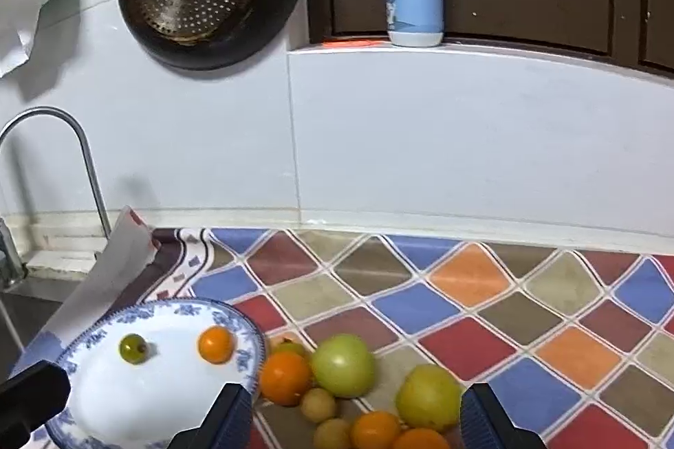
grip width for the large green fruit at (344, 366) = 47 mm
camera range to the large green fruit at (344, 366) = 311 mm
